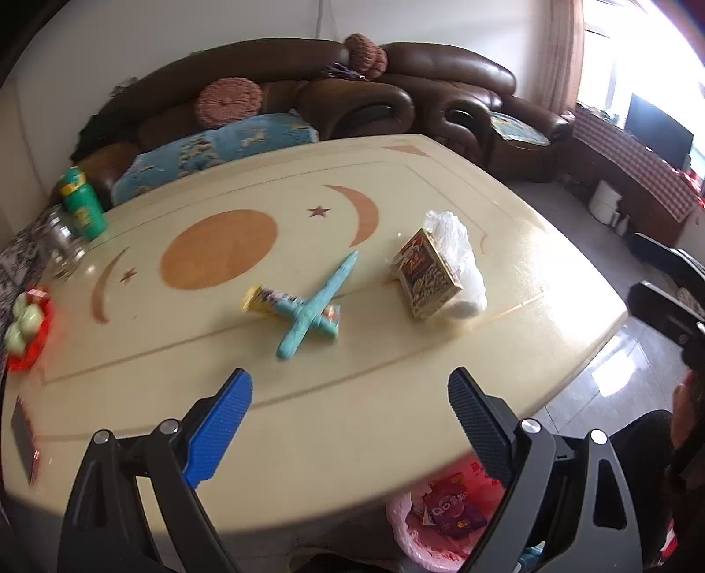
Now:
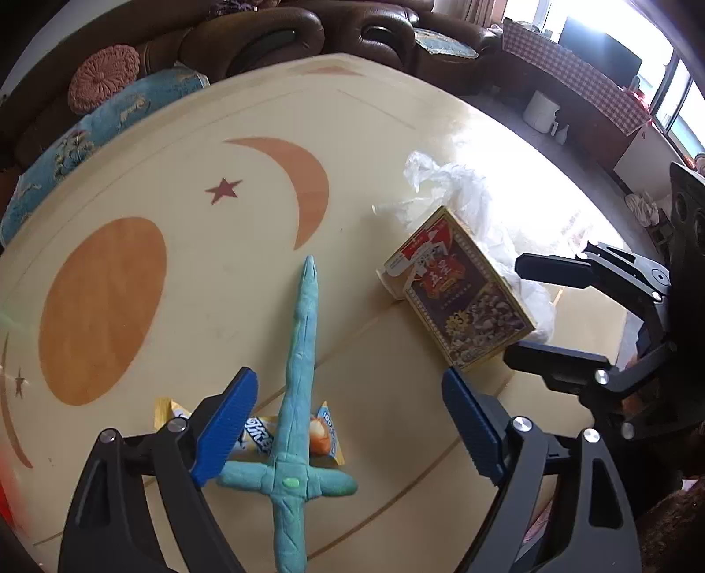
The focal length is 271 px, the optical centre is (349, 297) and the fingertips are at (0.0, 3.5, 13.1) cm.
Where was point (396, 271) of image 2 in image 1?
[396, 261]
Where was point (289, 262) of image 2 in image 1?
[344, 251]
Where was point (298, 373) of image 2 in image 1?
[331, 283]
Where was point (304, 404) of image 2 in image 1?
[329, 293]
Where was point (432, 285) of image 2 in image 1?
[410, 266]
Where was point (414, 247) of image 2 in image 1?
[406, 249]
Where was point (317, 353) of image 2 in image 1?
[344, 285]
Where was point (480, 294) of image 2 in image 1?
[429, 268]
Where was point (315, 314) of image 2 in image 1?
[349, 269]
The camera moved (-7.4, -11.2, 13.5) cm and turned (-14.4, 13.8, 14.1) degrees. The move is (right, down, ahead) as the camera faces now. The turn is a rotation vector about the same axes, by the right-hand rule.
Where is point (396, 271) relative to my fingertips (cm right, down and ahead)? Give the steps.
In image 1: (396, 261)
Lens distortion: small
Without the rotation = (396, 261) rotated by (14.4, -13.8, -14.1) degrees = (312, 186)
Disparity in y = 186 - 271 = -85 px
Pixels from centre = 186 - 297 = -111 px
Depth = (focal length × move down - pixels from centre × move ahead) / disparity = (271 × (-11.2) - (-111) × 13.5) / (-85) = (-3035.2 - (-1498.5)) / (-85) = -1536.7 / (-85) = 18.1 cm
Right of the camera = (x - centre x) × depth / focal length = (396 - 349) × 18.1 / 271 = 3.1 cm
Down from the camera = (y - centre y) × depth / focal length = (271 - 297) × 18.1 / 271 = -1.7 cm
Offset = (right, down, depth) - fingertips = (3.1, -1.7, 18.1) - (0.0, 3.5, 13.1) = (3.1, -5.2, 5.0) cm
Between the fingers? no
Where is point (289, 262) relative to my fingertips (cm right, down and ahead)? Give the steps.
In image 1: (344, 251)
Lens distortion: small
Without the rotation = (344, 251) rotated by (14.4, -13.8, -14.1) degrees = (253, 185)
Disparity in y = 185 - 262 = -77 px
Pixels from centre = 185 - 297 = -112 px
Depth = (focal length × move down - pixels from centre × move ahead) / disparity = (271 × (-11.2) - (-112) × 13.5) / (-77) = (-3035.2 - (-1512)) / (-77) = -1523.2 / (-77) = 19.8 cm
Right of the camera ≈ -4.6 cm
Down from the camera ≈ -2.6 cm
Offset = (right, down, depth) - fingertips = (-4.6, -2.6, 19.8) - (0.0, 3.5, 13.1) = (-4.6, -6.1, 6.7) cm
Between the fingers? no
